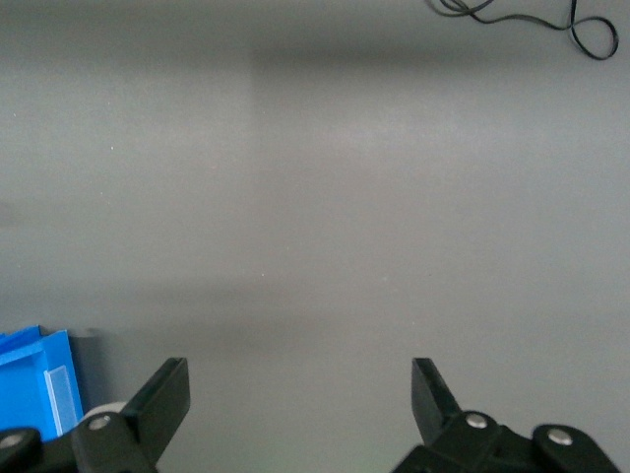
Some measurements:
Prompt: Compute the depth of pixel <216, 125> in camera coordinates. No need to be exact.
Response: It's roughly 22 inches from the lens.

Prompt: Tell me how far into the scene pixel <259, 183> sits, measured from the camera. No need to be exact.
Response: That's 23 inches.

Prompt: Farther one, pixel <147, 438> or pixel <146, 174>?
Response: Probably pixel <146, 174>.

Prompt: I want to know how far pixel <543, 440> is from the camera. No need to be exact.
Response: 4 inches or so.

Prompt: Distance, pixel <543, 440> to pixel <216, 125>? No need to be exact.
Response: About 22 inches apart.

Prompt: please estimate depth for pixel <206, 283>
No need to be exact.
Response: It's about 24 inches away.

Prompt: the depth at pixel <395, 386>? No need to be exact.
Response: Pixel <395, 386> sits about 24 inches away.

